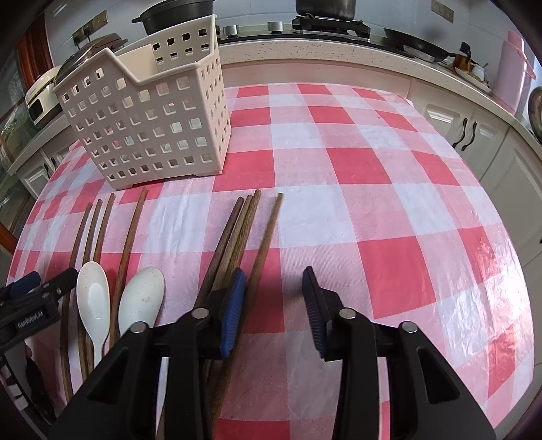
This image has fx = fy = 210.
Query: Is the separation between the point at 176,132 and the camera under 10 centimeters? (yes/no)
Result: No
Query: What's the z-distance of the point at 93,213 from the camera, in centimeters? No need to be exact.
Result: 17 centimeters
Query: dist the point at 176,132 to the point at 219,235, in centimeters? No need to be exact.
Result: 9 centimeters
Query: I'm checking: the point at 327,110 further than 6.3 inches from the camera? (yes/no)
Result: Yes
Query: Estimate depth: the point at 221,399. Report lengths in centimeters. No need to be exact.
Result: 9 centimeters
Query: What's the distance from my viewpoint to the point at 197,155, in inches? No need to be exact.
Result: 7 inches
